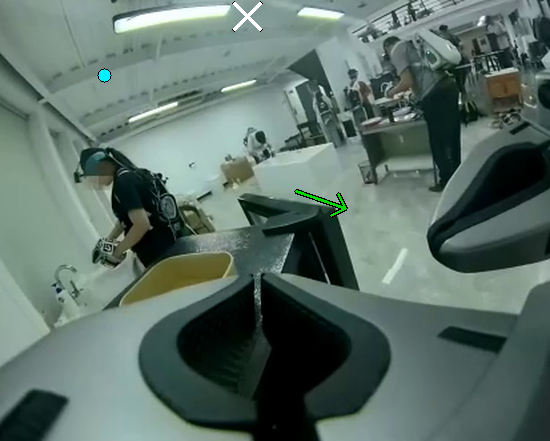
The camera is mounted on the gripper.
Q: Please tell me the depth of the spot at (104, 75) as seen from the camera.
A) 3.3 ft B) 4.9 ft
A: B
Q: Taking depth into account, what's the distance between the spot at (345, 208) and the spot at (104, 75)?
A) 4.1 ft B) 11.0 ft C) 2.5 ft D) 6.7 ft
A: B
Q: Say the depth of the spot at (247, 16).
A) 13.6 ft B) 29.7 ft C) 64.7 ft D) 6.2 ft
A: D
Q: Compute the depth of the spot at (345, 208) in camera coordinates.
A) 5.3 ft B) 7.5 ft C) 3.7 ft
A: B
